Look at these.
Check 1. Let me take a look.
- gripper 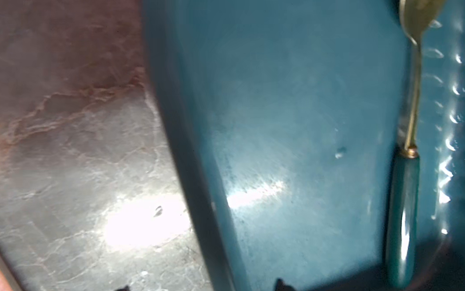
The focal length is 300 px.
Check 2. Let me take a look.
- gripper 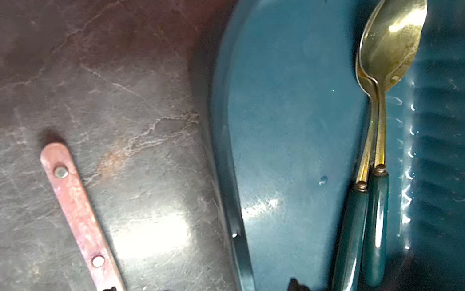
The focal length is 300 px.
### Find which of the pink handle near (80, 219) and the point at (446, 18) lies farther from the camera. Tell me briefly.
The point at (446, 18) sits farther back.

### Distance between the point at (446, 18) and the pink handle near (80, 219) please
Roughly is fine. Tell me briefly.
That's roughly 9 inches.

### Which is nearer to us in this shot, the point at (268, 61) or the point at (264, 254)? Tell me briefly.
The point at (268, 61) is closer to the camera.

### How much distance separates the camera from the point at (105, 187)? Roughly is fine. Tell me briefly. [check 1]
5 inches, roughly.

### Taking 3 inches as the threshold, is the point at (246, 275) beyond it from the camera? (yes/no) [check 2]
yes

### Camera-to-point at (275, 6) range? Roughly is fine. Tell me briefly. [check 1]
Close to 5 inches.

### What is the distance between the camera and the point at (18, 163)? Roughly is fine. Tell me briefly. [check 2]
Depth: 5 inches.

